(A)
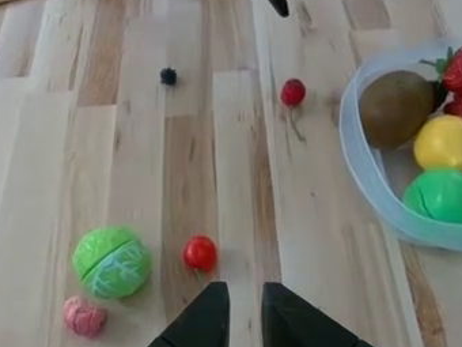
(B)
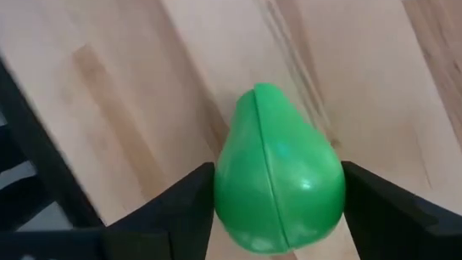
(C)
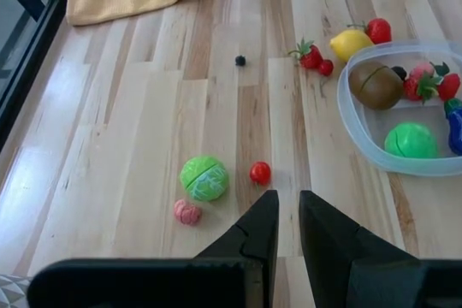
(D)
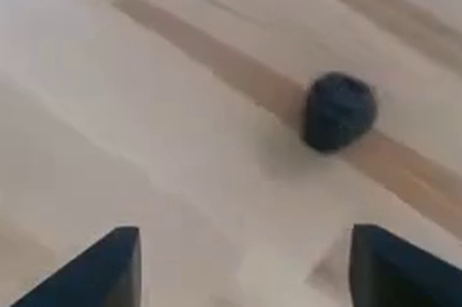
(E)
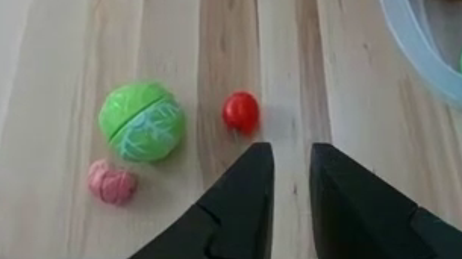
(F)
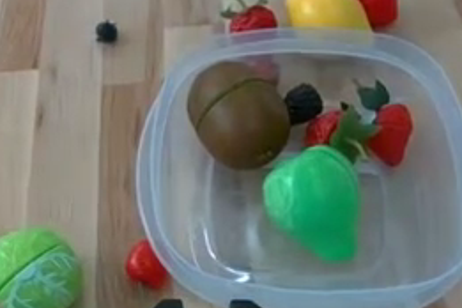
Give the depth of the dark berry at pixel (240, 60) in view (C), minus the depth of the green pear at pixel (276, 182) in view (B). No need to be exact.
31 centimetres
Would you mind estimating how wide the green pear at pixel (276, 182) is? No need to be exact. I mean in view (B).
5 centimetres
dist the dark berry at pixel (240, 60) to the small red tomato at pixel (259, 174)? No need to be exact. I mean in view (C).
18 centimetres
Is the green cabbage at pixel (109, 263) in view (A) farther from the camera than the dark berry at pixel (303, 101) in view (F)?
Nope
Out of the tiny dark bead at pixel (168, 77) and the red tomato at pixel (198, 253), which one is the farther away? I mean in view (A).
The tiny dark bead
